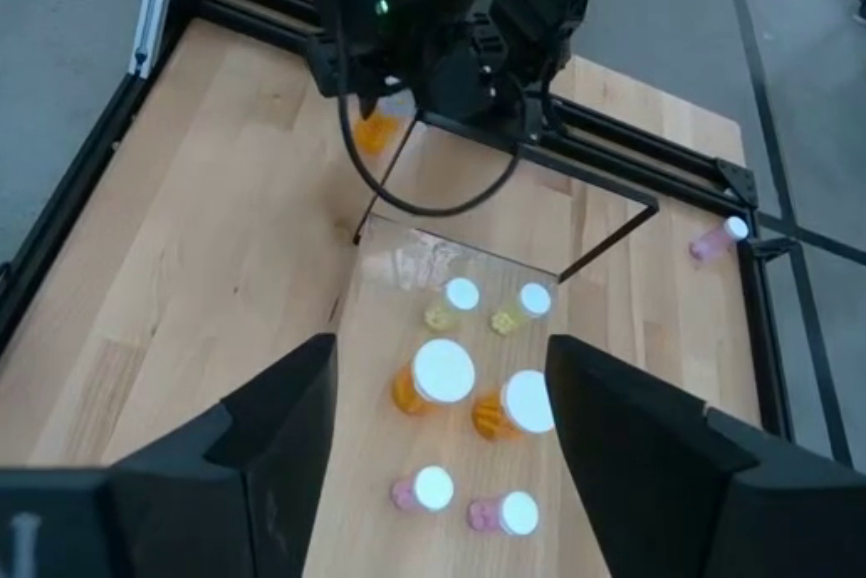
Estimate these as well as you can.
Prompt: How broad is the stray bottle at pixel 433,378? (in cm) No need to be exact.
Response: 4 centimetres.

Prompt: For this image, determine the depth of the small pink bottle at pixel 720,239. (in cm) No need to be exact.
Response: 63 centimetres.

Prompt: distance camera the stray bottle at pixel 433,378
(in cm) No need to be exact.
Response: 37 centimetres.

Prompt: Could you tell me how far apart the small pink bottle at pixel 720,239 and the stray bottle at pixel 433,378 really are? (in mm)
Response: 457 millimetres.

